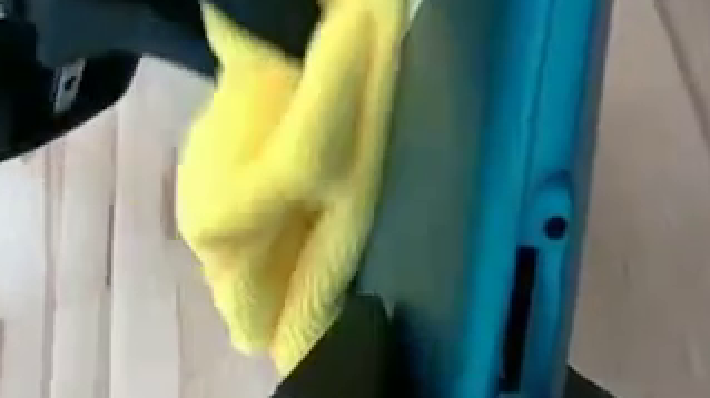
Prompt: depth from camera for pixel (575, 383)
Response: 76 millimeters

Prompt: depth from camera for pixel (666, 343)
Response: 177 millimeters

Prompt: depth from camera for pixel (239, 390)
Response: 257 millimeters

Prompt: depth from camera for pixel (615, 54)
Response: 209 millimeters

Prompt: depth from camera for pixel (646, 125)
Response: 197 millimeters

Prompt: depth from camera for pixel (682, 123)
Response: 191 millimeters

